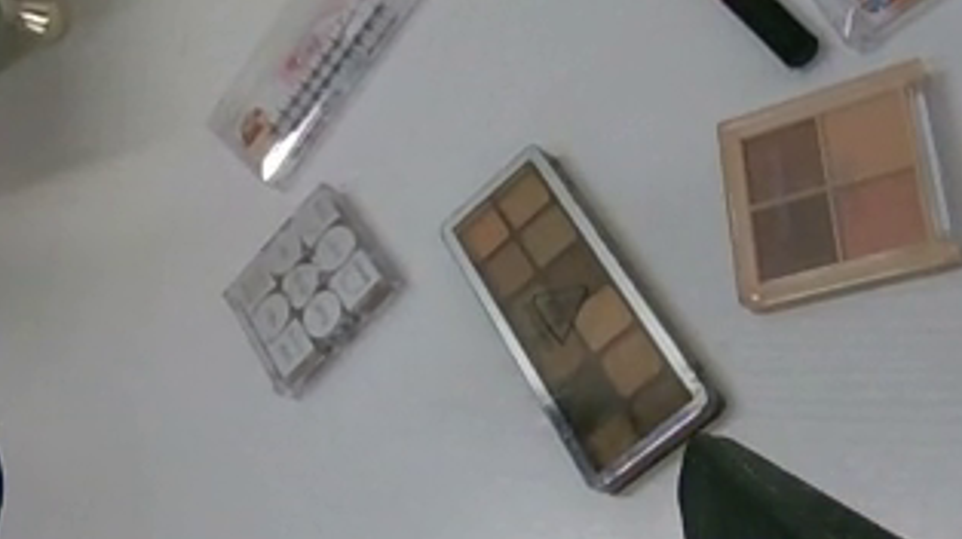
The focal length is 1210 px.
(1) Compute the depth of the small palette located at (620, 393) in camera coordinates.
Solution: ~41.0 centimetres
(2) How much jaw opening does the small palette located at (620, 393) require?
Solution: ~5.1 centimetres
